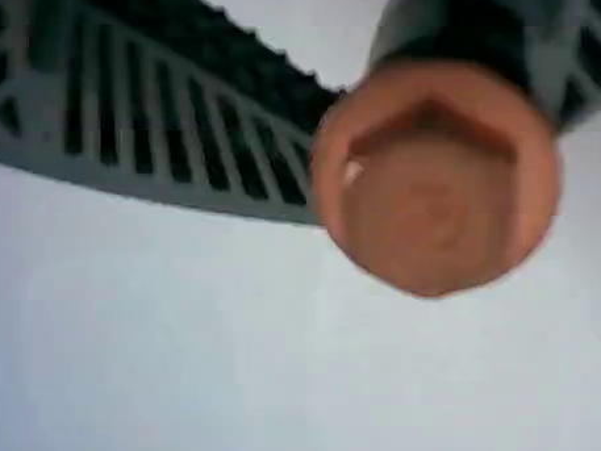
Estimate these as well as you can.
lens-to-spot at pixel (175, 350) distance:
0.238 m.
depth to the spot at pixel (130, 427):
0.224 m.
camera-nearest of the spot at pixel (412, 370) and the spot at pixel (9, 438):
The spot at pixel (9, 438).
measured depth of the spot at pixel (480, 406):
0.251 m.
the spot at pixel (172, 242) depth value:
0.254 m.
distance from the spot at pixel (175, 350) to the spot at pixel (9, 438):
0.065 m.
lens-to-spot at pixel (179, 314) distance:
0.244 m.
